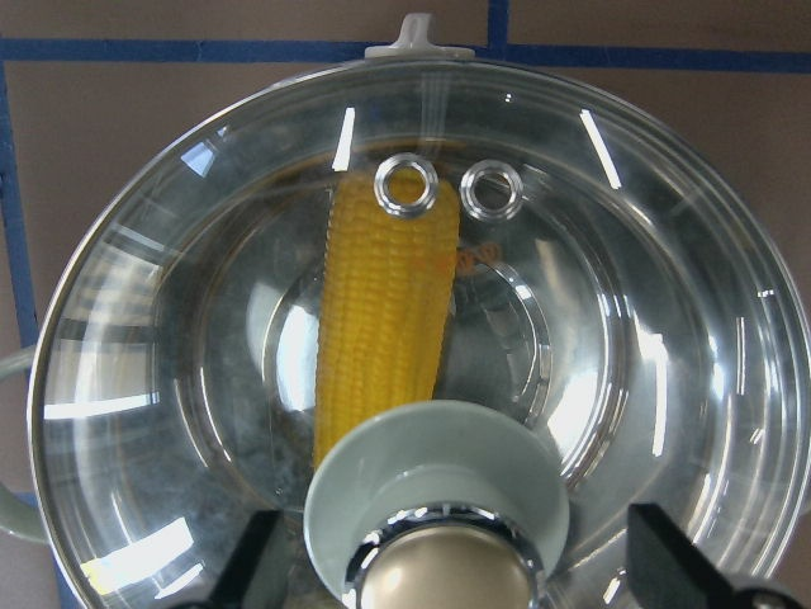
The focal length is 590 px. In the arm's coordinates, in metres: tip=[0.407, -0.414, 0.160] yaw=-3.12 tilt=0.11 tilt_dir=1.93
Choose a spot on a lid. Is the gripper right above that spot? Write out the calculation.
Lid: at (626, 316)
Going straight down, the gripper lands at: (452, 521)
Error right in the image ~ 0.083 m
Error up in the image ~ 0.035 m
Image right, in the arm's axes = (cos(yaw), sin(yaw)) = (cos(-3.12), sin(-3.12)) = (-1.000, -0.022)
Image up, in the arm's axes = (-sin(yaw), cos(yaw)) = (0.022, -1.000)
Move = error right * image right + error up * image up = 0.083 * (-1.000, -0.022) + 0.035 * (0.022, -1.000) = (-0.082, -0.037) m
Target = tip + move = (0.407, -0.414) + (-0.082, -0.037) = (0.325, -0.451) m
Length of the move = sqrt((-0.082)**2 + (-0.037)**2) = 0.090 m
Lined up (within 0.02 m)? 0.090 >= 0.02, so no
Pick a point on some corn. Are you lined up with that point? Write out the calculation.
Corn: at (389, 265)
Going straight down, the gripper lands at: (452, 521)
Error right in the image ~ -0.016 m
Error up in the image ~ 0.062 m
Image right, in the arm's axes = (cos(yaw), sin(yaw)) = (cos(-3.12), sin(-3.12)) = (-1.000, -0.022)
Image up, in the arm's axes = (-sin(yaw), cos(yaw)) = (0.022, -1.000)
Move = error right * image right + error up * image up = -0.016 * (-1.000, -0.022) + 0.062 * (0.022, -1.000) = (0.017, -0.062) m
Target = tip + move = (0.407, -0.414) + (0.017, -0.062) = (0.424, -0.476) m
Length of the move = sqrt(0.017**2 + (-0.062)**2) = 0.064 m
Lined up (within 0.02 m)? 0.064 >= 0.02, so no
